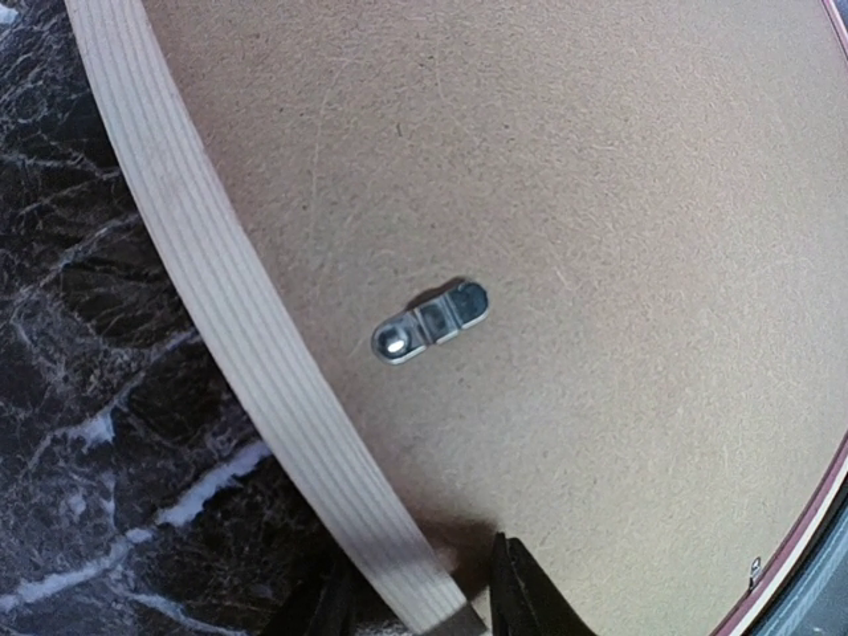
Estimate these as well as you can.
sensor-to-small metal clip seen at column 433, row 321 distance (centimetres) = 9.4
